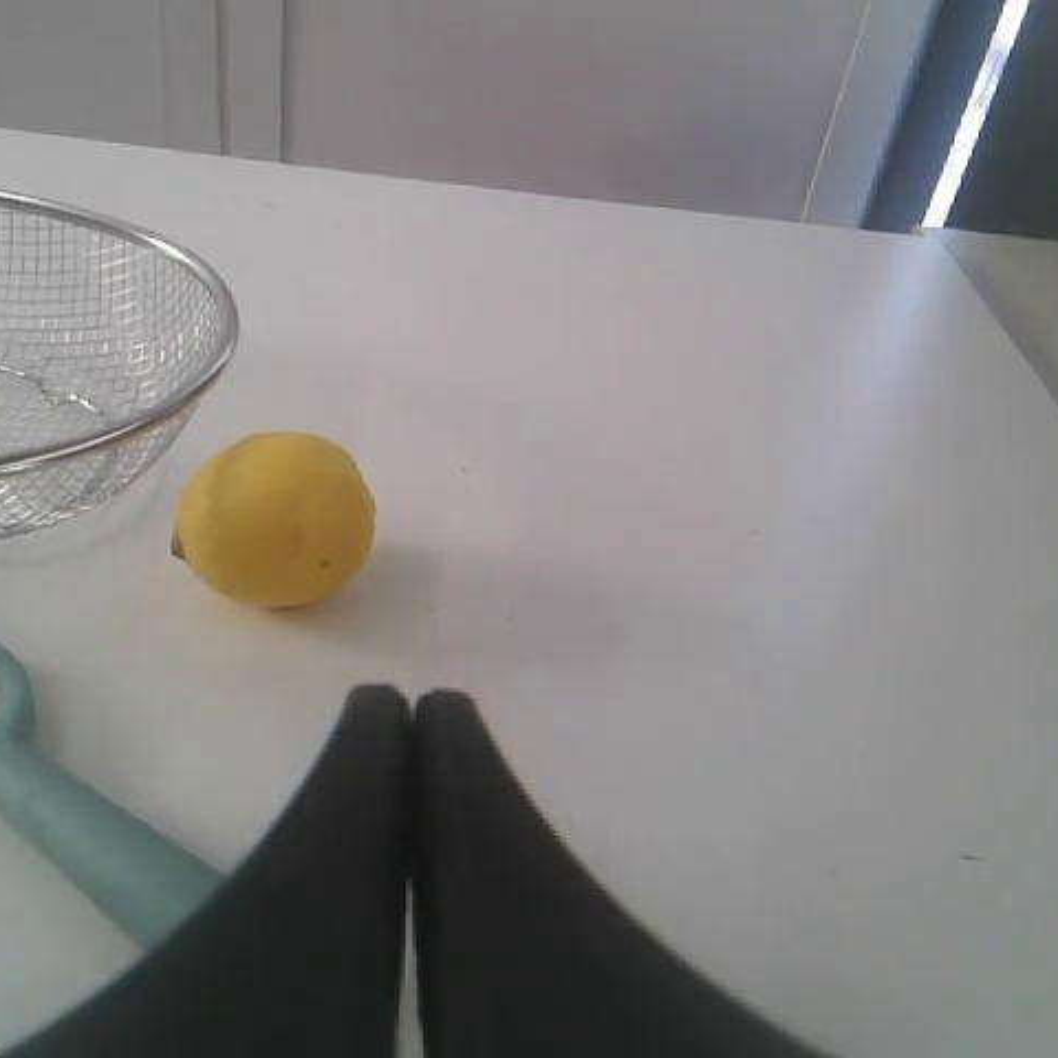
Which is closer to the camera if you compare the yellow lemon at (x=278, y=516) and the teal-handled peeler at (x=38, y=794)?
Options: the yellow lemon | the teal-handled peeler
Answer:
the teal-handled peeler
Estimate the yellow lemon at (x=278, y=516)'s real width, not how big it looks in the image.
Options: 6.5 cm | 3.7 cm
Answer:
6.5 cm
